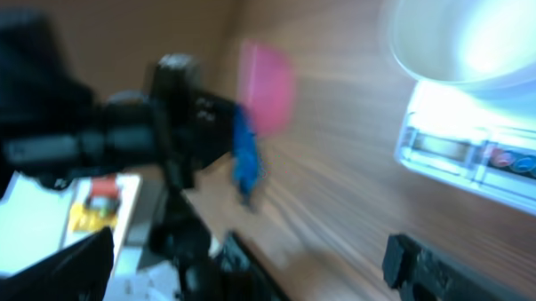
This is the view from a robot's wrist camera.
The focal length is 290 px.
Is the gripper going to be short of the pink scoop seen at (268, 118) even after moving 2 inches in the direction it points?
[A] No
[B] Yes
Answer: [B] Yes
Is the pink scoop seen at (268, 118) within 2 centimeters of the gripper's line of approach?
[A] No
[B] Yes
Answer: [B] Yes
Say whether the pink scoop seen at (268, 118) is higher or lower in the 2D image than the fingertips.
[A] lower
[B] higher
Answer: [B] higher
